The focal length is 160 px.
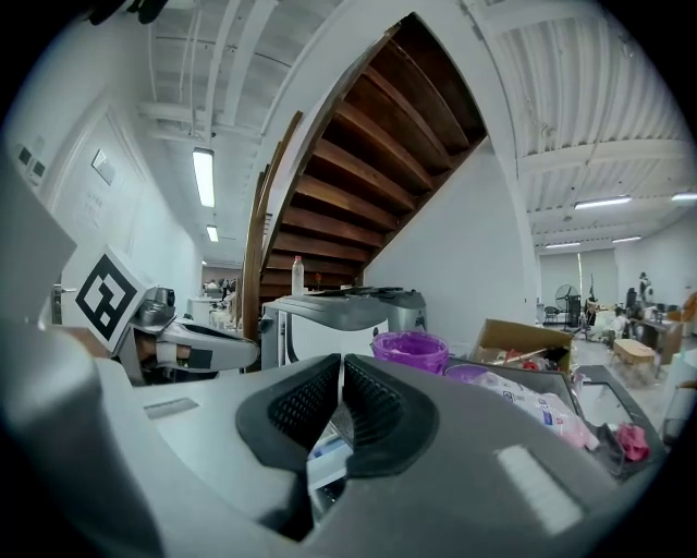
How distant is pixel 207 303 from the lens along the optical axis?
3.134 meters

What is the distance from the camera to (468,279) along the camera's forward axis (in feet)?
3.900

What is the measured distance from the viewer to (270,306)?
83.2 cm

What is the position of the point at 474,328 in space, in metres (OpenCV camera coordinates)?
(1.058, 0.450, 1.119)

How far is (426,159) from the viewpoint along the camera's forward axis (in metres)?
1.174

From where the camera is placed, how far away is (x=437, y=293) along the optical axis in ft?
4.536

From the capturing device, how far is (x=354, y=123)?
2.521ft

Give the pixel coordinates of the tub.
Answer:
[408,351]

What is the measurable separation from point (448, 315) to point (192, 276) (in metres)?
5.026

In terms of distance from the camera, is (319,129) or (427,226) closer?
(319,129)

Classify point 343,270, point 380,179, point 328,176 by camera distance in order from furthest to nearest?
point 343,270
point 380,179
point 328,176

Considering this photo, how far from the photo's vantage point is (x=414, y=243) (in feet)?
5.150

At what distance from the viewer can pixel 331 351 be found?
0.593 m

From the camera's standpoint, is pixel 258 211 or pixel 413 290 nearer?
pixel 413 290

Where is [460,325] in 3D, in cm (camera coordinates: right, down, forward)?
(97.6, 43.9, 120.9)

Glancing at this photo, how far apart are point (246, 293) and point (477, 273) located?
2028mm

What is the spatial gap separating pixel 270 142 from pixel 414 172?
1.266 m

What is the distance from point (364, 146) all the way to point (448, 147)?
0.864 m
